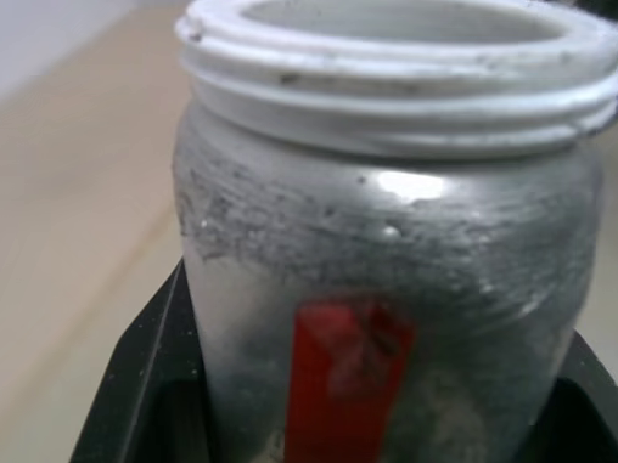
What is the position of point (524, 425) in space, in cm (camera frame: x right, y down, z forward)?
(2.9, 2.6, 6.7)

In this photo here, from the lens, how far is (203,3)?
6.2 cm

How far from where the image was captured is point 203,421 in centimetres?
6.2

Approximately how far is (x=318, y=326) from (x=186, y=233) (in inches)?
0.77

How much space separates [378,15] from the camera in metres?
0.07

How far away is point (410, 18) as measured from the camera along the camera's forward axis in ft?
0.22

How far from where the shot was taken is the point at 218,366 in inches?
2.38

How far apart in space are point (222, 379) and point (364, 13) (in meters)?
0.05

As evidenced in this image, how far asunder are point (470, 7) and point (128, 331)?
0.07 m

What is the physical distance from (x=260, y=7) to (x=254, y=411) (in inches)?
2.08

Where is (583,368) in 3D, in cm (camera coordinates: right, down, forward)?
(3.7, 1.9, 6.7)

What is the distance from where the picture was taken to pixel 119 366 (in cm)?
6.1

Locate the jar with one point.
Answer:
[394, 286]

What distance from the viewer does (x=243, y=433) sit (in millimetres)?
62

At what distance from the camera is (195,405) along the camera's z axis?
0.199ft
